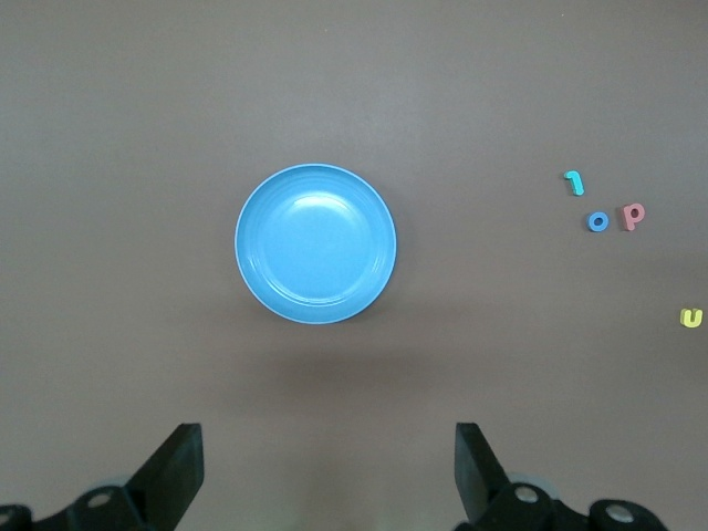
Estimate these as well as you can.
Q1. Give me the range from the camera to the blue plate at (314,243). Round it. Answer in a sentence.
A1. I'd say 54 cm.

Q2. Say the depth of pixel (571,241). Round it. Answer in a sentence.
A2. Pixel (571,241) sits about 55 cm away.

Q3. Relative to the camera, is pixel (113,514) farther off than pixel (293,102)?
A3. Nope

Q4. In three-dimensional space, how far apart are the blue plate at (314,243) and pixel (293,102)? Round it. Answer in a sentence.
A4. The distance is about 17 cm.

Q5. Say the depth of pixel (552,384). Round it. Tell me briefly.
A5. 58 cm, roughly.

Q6. Give the depth of pixel (426,308) relative to the camera. Round it. Tell me briefly.
A6. Around 56 cm.

Q7. How far from the camera would you say pixel (386,397) is? Round it. Answer in a sentence.
A7. I'd estimate 58 cm.

Q8. Roughly how far is pixel (571,241) from pixel (426,308) in the actual scene? Round it. Answer in a sentence.
A8. It comes to 20 cm.

